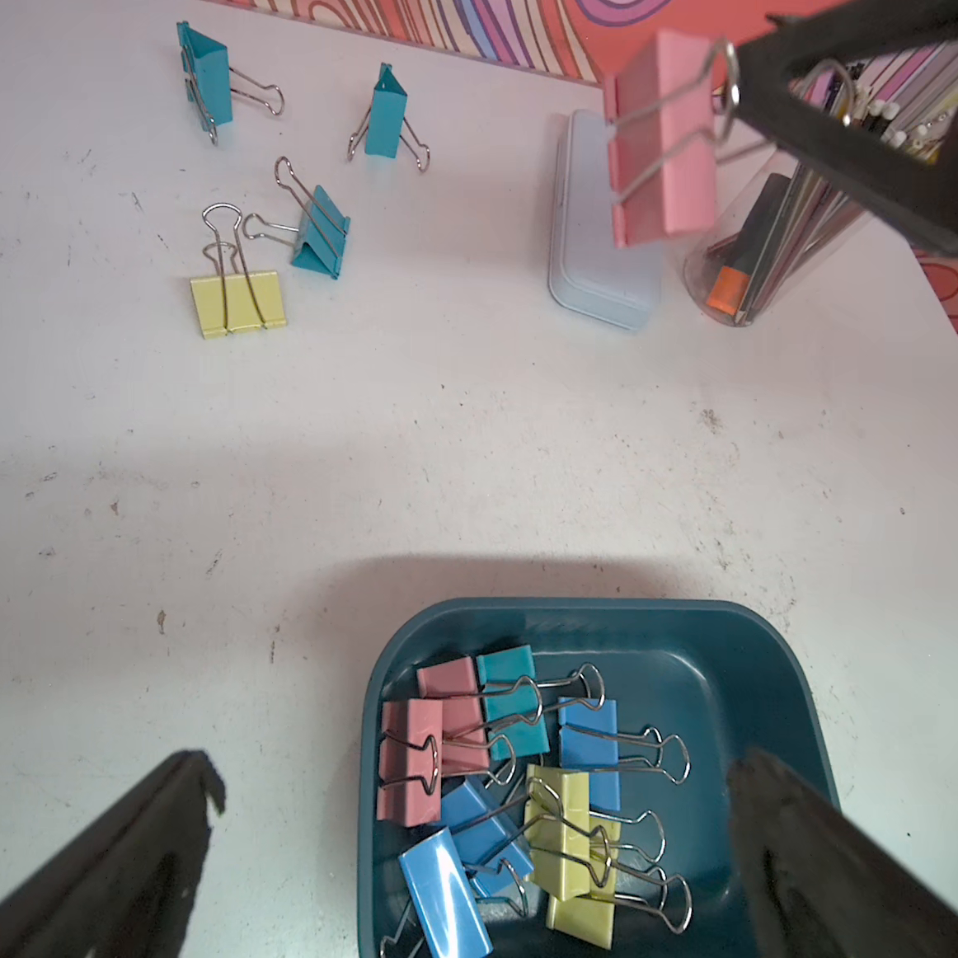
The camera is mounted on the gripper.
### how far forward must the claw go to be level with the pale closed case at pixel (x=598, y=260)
About 393 millimetres, forward only.

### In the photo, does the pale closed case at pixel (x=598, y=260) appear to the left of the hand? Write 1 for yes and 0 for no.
0

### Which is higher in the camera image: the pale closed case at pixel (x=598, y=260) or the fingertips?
The pale closed case at pixel (x=598, y=260) is higher in the camera image.

